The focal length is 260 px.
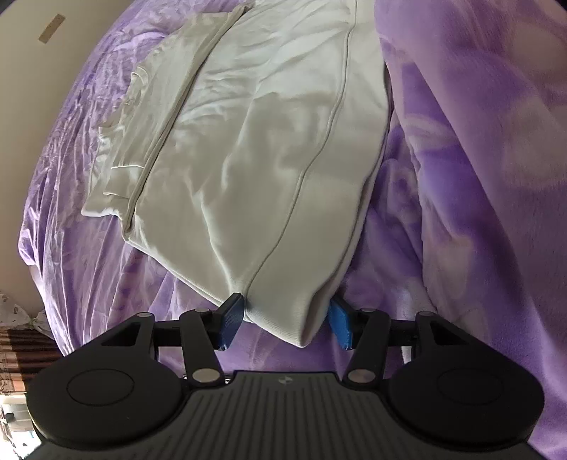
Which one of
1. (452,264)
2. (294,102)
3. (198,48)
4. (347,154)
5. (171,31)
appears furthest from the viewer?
(171,31)

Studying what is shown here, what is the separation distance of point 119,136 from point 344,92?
0.45 m

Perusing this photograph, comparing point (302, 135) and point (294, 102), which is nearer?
point (302, 135)

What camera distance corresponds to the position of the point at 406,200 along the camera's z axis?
0.489 feet

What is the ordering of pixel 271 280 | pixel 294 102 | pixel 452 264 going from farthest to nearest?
pixel 294 102 → pixel 271 280 → pixel 452 264

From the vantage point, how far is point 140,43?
529 mm

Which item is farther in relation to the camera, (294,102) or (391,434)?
(294,102)

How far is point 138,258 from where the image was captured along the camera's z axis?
301 millimetres

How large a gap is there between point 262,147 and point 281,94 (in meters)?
0.08

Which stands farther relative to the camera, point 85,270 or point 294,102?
point 85,270

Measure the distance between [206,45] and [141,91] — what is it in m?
0.18

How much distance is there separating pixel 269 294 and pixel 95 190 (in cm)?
47.9

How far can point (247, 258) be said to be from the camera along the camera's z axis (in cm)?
16.7

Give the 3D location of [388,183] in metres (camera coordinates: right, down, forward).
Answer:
(0.068, -0.034, 0.159)

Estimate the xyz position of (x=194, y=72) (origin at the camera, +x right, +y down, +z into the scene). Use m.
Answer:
(-0.151, -0.280, 0.366)

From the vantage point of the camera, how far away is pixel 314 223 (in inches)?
6.25

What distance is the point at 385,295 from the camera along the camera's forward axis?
14.3 cm

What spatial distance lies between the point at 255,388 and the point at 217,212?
17.2 cm

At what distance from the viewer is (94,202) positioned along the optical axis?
0.42 metres

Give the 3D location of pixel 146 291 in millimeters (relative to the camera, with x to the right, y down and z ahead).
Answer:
(-166, 67, 284)

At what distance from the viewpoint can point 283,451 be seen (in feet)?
0.12

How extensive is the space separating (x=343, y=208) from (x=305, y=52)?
7.55 inches

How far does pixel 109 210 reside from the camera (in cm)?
37.2
